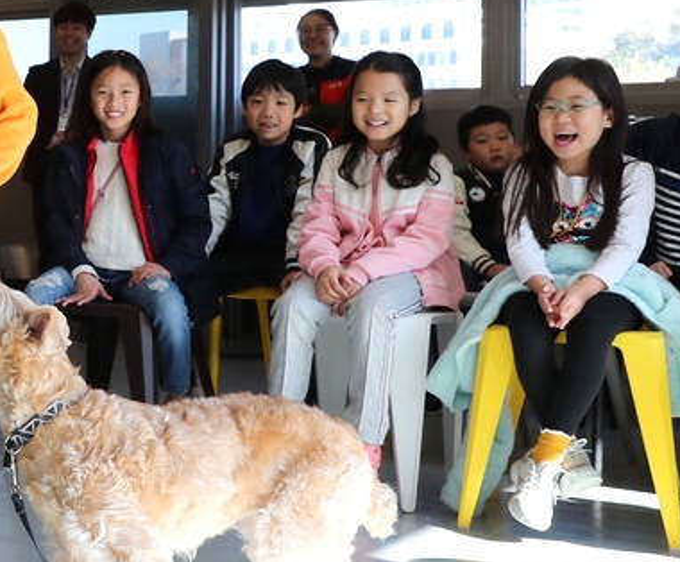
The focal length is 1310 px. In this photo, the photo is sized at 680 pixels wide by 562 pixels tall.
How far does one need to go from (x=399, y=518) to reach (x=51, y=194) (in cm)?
161

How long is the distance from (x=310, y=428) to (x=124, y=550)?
1.34 feet

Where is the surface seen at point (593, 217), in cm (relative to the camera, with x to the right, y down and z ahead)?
(68, -17, 360)

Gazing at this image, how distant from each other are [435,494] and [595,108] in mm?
1191

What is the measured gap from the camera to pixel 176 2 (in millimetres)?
7371

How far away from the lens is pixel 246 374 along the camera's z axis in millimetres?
6263

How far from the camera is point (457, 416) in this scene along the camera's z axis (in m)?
3.90

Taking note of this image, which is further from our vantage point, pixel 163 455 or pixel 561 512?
pixel 561 512

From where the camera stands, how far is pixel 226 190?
460 cm

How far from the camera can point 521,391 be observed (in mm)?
3815

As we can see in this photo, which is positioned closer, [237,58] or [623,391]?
[623,391]

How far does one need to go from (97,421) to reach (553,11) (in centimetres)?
520

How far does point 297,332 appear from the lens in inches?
149

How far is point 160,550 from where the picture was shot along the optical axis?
2.07 meters

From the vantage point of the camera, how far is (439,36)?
708 centimetres

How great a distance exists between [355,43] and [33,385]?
211 inches

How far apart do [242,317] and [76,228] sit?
3.02 m

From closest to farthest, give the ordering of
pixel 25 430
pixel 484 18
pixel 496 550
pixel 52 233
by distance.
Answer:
pixel 25 430, pixel 496 550, pixel 52 233, pixel 484 18

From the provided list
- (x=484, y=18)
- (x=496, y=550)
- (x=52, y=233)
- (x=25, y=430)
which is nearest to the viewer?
(x=25, y=430)

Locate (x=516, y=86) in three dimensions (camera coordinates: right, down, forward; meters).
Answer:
(0.91, -1.01, 6.86)

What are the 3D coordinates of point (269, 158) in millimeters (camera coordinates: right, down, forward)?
(-248, -430, 4601)

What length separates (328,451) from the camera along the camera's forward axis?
2.25 meters

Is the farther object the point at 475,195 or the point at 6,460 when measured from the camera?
the point at 475,195
